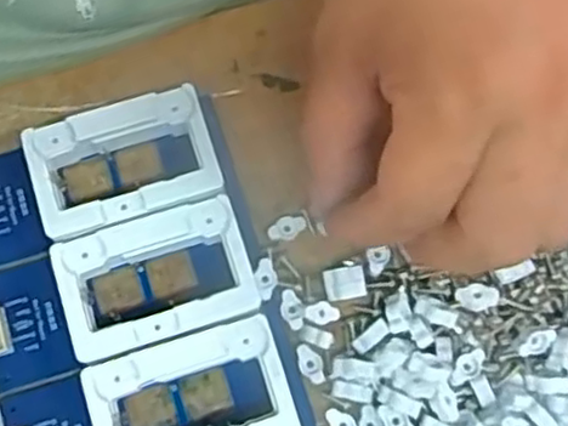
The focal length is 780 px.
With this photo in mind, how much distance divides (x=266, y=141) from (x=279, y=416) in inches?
3.86

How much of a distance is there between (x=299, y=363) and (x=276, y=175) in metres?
0.07

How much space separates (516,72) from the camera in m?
0.20

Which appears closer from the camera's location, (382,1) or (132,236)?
(382,1)

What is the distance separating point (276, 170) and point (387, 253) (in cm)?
4.9

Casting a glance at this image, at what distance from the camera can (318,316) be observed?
0.26 m

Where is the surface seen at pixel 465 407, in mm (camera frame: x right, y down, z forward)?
(58, 62, 253)

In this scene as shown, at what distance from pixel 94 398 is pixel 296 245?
84 mm

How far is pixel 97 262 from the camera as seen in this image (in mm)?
251

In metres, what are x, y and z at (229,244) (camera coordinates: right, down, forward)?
(-0.018, 0.010, 0.253)

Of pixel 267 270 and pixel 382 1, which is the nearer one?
pixel 382 1

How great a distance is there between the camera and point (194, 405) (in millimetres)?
257

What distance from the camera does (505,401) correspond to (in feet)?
0.82

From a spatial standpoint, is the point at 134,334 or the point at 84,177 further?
the point at 84,177

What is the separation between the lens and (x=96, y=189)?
273mm

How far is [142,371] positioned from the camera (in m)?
0.24

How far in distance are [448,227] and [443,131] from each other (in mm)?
33

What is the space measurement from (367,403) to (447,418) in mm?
26

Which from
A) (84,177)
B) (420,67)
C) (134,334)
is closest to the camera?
(420,67)

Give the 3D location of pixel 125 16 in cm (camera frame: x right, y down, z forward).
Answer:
(-5.6, -6.9, 27.1)

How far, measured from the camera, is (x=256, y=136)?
11.11 inches

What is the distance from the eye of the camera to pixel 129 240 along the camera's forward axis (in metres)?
0.25

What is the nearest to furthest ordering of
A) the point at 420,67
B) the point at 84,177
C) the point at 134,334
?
the point at 420,67
the point at 134,334
the point at 84,177
